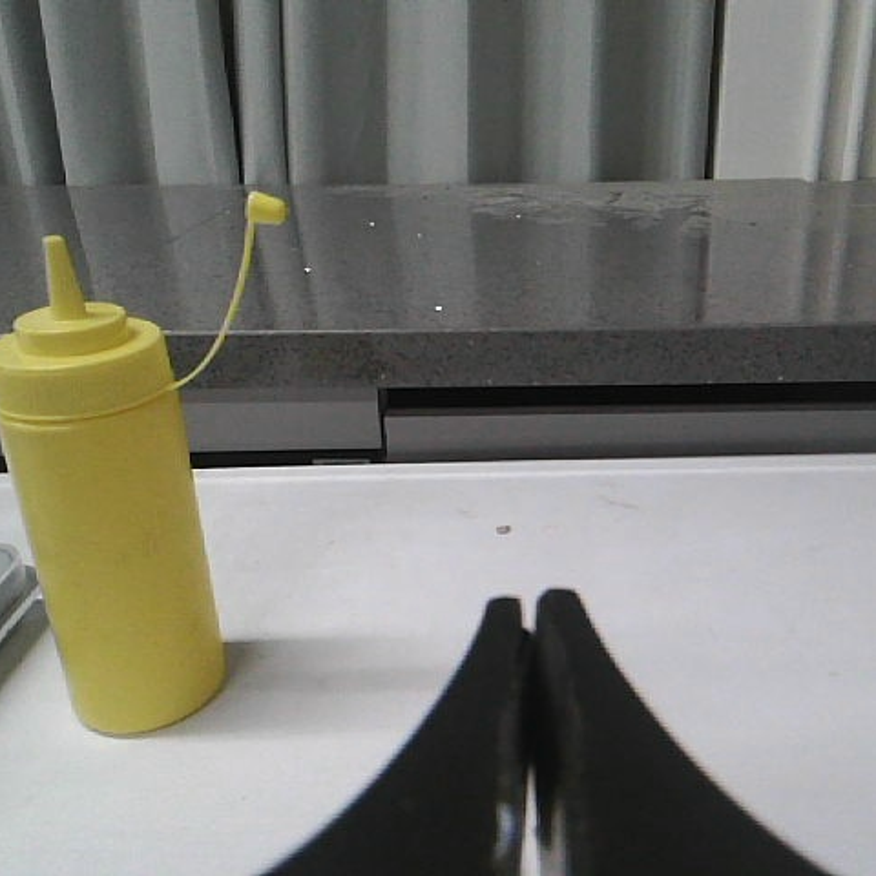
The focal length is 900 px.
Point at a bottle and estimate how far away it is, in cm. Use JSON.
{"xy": [88, 418], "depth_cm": 31.6}
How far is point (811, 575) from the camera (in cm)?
47.8
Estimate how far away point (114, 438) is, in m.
0.323
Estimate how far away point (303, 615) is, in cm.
44.9
